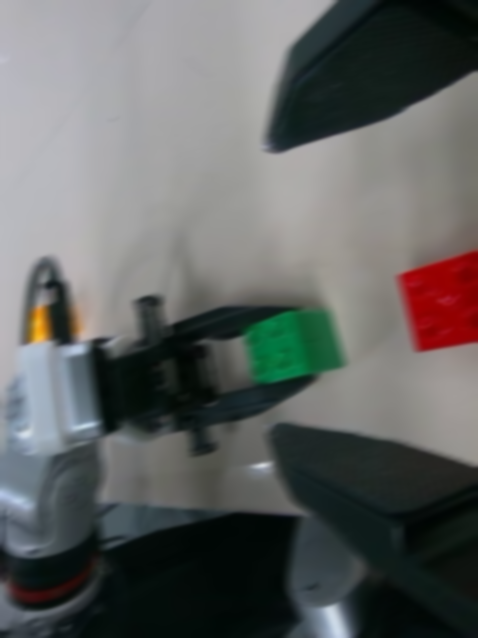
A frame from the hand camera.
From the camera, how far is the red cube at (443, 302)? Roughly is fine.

Around 0.13 metres.

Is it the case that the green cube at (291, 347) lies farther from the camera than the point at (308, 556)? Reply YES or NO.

NO.

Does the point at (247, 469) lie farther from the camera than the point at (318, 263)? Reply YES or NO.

YES.

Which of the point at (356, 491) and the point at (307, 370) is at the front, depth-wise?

The point at (356, 491).

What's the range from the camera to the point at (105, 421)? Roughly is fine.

Around 0.17 metres.

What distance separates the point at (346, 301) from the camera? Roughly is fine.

Around 0.20 metres.

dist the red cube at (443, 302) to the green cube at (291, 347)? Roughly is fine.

Around 0.07 metres.

